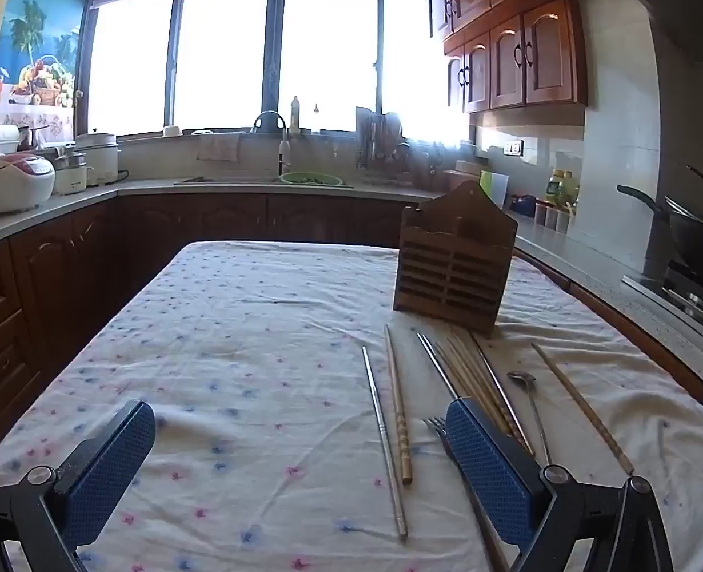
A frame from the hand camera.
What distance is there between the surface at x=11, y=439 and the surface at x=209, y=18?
Approx. 247.1 centimetres
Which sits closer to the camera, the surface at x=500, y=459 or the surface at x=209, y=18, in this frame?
The surface at x=500, y=459
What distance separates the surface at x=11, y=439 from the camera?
Approx. 15.7 centimetres
